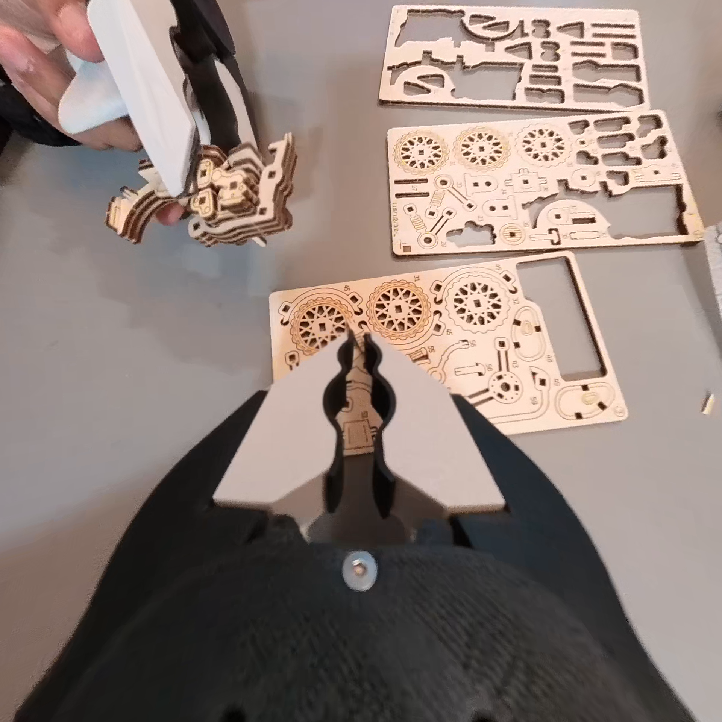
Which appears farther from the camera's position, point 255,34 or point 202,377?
point 255,34

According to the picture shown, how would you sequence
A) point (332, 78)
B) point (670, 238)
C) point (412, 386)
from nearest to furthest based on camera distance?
point (412, 386)
point (670, 238)
point (332, 78)

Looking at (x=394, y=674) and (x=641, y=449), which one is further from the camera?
(x=641, y=449)

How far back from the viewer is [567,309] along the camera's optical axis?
0.16 metres

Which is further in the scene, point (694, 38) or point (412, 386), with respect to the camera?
point (694, 38)

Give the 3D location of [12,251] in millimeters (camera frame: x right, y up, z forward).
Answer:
(-212, 67, 184)

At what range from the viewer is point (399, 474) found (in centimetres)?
7.0

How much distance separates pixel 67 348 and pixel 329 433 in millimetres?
178

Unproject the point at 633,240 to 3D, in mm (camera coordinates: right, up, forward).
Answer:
(147, 65, 163)

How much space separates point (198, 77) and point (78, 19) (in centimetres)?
4.7

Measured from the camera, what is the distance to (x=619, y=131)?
18.1 centimetres

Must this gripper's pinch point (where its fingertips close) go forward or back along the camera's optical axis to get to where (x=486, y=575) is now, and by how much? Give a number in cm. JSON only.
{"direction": "back", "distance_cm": 10.3}

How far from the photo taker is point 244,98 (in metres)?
0.18

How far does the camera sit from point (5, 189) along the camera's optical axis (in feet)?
0.65

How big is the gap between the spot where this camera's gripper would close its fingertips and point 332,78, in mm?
188

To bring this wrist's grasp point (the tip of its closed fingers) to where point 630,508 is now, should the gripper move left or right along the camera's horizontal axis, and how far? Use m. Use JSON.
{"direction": "right", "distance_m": 0.119}

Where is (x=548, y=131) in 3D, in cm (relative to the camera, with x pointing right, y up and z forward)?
(11.4, 14.0, 18.4)

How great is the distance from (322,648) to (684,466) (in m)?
0.18

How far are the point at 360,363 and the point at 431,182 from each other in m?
0.12

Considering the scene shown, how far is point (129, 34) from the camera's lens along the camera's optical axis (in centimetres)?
10.2

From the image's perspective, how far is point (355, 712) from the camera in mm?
37

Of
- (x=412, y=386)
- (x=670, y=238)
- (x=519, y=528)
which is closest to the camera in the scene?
(x=519, y=528)

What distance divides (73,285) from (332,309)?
153 millimetres

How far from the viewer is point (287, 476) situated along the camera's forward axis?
0.07 m

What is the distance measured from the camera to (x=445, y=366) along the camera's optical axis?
153 mm

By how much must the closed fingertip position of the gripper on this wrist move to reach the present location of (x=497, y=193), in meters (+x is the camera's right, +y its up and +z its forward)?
(0.079, 0.083, 0.023)

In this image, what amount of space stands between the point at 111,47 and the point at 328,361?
12.9cm
